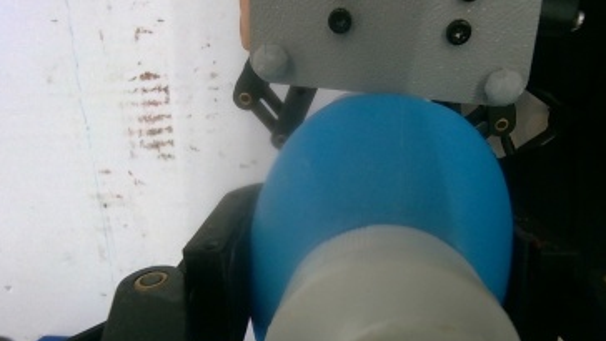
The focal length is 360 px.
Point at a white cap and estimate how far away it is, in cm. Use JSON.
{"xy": [392, 318], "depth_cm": 4.8}
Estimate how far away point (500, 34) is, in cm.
10.8
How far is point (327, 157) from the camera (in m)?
0.077
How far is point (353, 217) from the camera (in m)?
0.071
